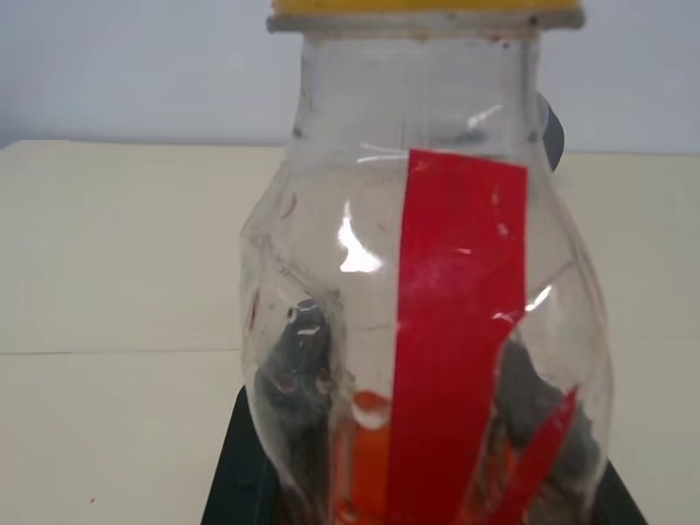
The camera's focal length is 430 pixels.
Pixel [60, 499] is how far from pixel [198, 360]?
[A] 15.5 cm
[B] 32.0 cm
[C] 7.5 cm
C
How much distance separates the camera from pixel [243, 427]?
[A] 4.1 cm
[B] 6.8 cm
B
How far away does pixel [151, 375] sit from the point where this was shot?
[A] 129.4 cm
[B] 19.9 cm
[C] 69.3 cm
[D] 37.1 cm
B
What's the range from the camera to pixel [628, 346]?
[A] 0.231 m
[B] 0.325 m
A
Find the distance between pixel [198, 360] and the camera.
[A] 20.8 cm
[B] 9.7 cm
A
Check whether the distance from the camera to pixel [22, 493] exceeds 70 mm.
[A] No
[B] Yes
B
